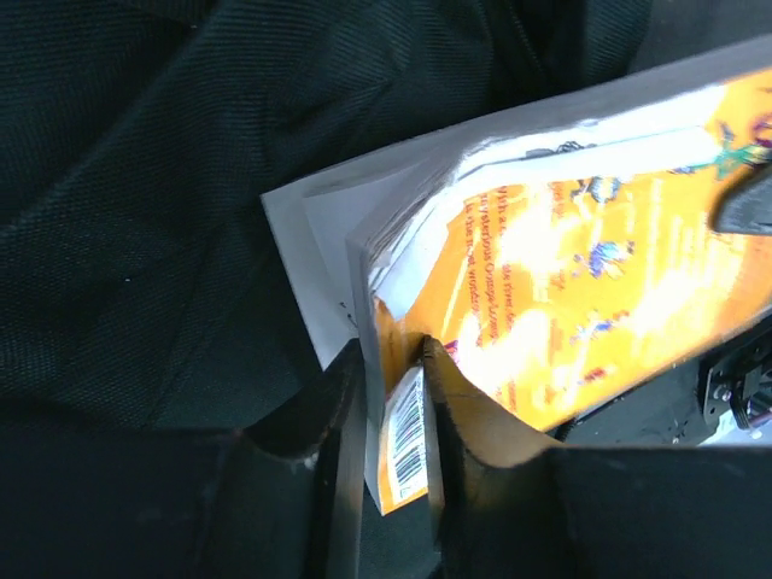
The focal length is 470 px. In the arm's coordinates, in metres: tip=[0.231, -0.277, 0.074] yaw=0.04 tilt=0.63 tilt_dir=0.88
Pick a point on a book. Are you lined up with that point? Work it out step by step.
Book: at (537, 235)
Going straight down, the gripper lands at: (395, 350)
Offset right in the picture ≈ 0.043 m
Offset up in the picture ≈ 0.034 m
Picture right, in the arm's axes = (cos(yaw), sin(yaw)) = (cos(0.04), sin(0.04)) = (0.999, 0.040)
Picture up, in the arm's axes = (-sin(yaw), cos(yaw)) = (-0.040, 0.999)
Move = offset right * picture right + offset up * picture up = 0.043 * (0.999, 0.040) + 0.034 * (-0.040, 0.999) = (0.042, 0.036) m
Goal = tip + move = (0.231, -0.277) + (0.042, 0.036) = (0.273, -0.241) m
Length of the move = sqrt(0.042^2 + 0.036^2) = 0.055 m
Lined up (within 0.02 m)? 0.055 >= 0.02, so no
